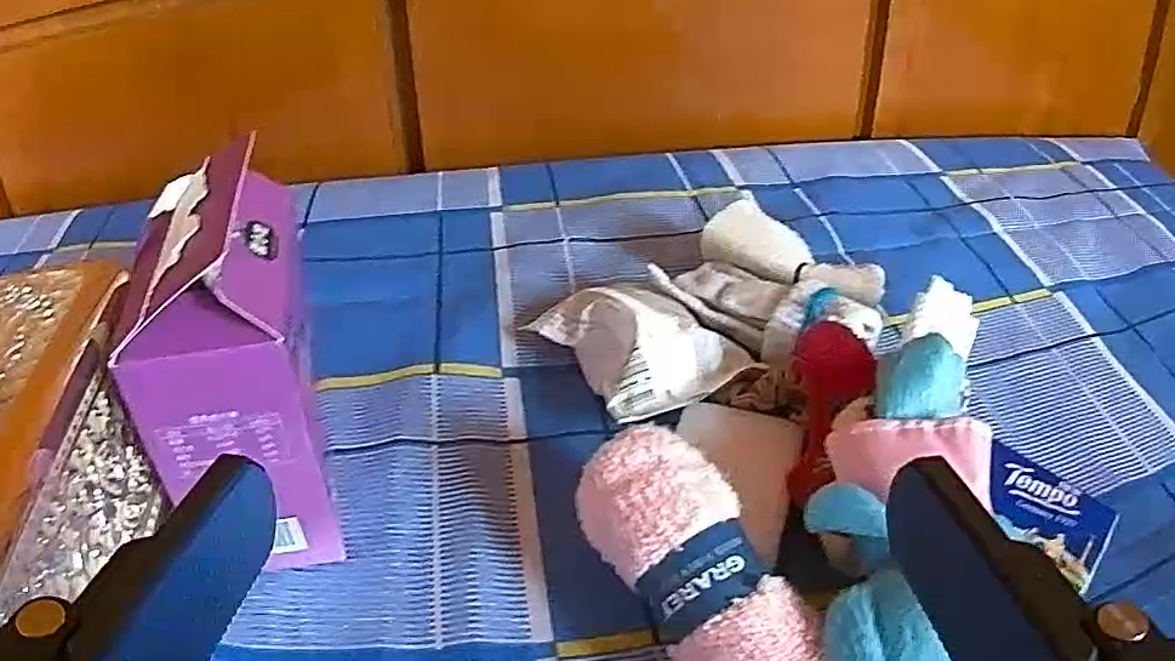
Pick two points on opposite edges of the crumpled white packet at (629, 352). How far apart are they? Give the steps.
Physical size ~ 5.8 cm
Opposite edges: (590, 387), (683, 306)
Size in the image = sqrt((683 - 590)**2 + (387 - 306)**2) = 123 px
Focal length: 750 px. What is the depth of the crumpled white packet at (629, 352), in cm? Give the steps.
Distance from the camera = focal length * physical size / size in the image = 750 * 5.8 / 123 = 35.4 cm
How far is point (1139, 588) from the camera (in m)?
0.23
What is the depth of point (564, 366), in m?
0.37
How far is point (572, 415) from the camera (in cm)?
34.5
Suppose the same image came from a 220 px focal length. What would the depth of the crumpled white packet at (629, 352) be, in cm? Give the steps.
Distance from the camera = focal length * physical size / size in the image = 220 * 5.8 / 123 = 10.4 cm
